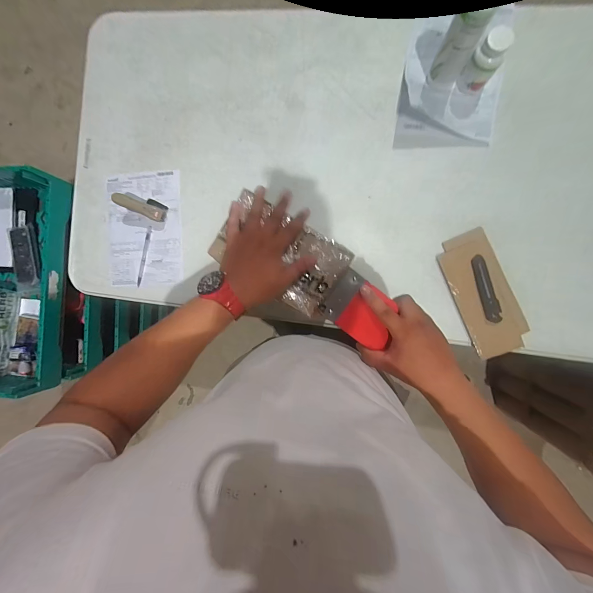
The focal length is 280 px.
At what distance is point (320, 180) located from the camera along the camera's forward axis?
2.277ft

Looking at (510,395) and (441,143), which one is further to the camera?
(510,395)

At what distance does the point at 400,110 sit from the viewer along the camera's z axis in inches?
25.85

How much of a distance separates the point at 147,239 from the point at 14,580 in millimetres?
714

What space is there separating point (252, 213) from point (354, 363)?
0.857 ft

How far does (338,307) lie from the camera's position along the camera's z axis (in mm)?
402

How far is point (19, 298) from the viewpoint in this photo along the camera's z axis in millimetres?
764

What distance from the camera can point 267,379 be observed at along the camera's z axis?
30.5 centimetres

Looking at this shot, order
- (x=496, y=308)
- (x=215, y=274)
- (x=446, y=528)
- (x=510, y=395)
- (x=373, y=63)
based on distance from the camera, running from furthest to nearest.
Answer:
(x=510, y=395) > (x=373, y=63) > (x=496, y=308) > (x=215, y=274) > (x=446, y=528)

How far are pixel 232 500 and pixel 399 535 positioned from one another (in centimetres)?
10.3

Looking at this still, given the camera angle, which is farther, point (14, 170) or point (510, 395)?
point (510, 395)

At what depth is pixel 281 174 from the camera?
0.698m

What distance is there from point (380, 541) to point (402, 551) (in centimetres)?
1.3

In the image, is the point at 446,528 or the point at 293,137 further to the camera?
the point at 293,137

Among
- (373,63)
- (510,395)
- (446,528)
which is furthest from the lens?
(510,395)

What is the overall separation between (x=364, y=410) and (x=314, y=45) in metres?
0.824

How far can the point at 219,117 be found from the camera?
70.8 cm

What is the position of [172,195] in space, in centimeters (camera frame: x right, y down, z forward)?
(-32.2, -26.1, 72.6)

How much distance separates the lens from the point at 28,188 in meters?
0.764

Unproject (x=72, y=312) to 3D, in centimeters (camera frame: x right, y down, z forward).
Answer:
(-64.8, 4.7, 80.8)

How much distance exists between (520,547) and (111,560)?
252 mm

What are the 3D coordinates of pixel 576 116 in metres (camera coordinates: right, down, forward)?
(0.633, -0.409, 0.648)

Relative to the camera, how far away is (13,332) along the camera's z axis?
0.766 meters
